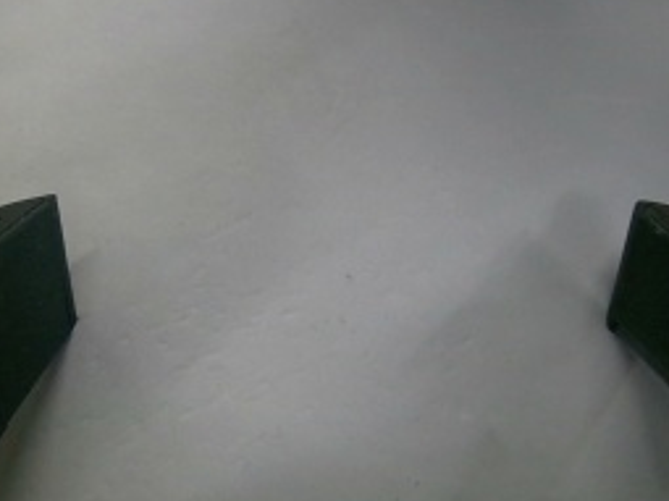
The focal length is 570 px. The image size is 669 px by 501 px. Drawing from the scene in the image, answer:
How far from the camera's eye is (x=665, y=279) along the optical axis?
0.249 feet

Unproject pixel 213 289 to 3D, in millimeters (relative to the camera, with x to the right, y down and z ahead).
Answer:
(-21, 7, 97)

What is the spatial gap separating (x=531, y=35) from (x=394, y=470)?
0.313 feet

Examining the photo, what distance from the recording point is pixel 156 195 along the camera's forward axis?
0.103 m

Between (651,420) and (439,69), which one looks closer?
(651,420)

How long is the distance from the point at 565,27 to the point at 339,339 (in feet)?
0.288

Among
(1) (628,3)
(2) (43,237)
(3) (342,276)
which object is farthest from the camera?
(1) (628,3)

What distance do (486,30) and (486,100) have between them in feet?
0.063

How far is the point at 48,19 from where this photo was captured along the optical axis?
117 mm

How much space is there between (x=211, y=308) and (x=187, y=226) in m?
0.016

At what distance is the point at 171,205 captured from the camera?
0.337ft

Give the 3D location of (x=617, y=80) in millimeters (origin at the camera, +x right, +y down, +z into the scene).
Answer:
(60, -36, 123)

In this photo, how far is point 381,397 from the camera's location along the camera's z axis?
93 mm

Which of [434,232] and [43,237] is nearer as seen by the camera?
[43,237]

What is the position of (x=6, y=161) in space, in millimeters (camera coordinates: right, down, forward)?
(-62, -17, 104)

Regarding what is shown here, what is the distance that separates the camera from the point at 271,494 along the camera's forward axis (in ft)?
0.281

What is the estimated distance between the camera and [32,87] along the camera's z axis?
11.0 centimetres

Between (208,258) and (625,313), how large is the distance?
2.73 inches

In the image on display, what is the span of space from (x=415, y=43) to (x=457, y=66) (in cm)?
1.0

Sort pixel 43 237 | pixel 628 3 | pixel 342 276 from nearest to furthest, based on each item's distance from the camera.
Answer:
pixel 43 237
pixel 342 276
pixel 628 3

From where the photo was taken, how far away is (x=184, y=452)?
8.7cm

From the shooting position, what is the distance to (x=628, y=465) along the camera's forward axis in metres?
0.092
